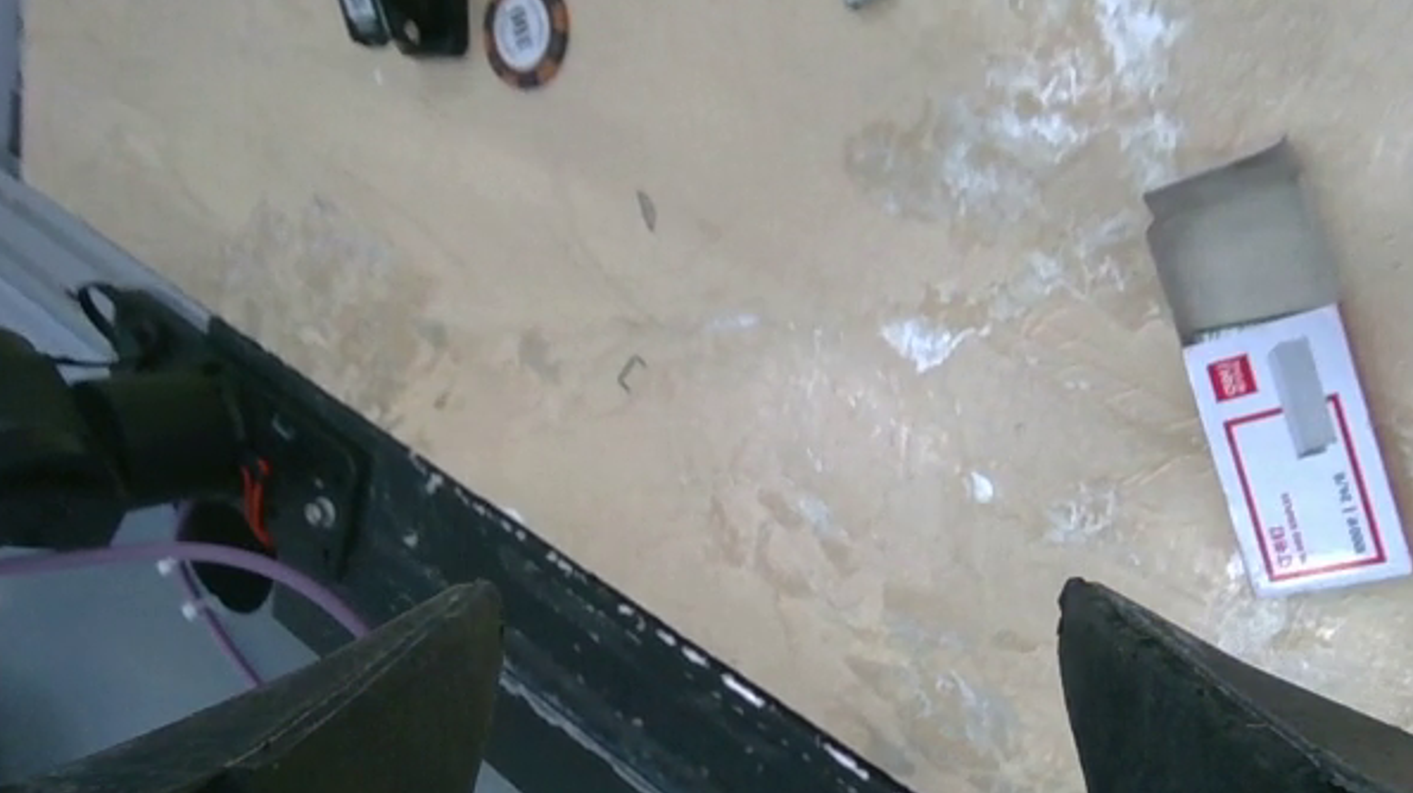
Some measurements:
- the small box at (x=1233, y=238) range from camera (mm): 257
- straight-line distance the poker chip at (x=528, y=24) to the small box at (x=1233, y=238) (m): 0.252
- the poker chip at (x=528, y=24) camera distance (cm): 36.5
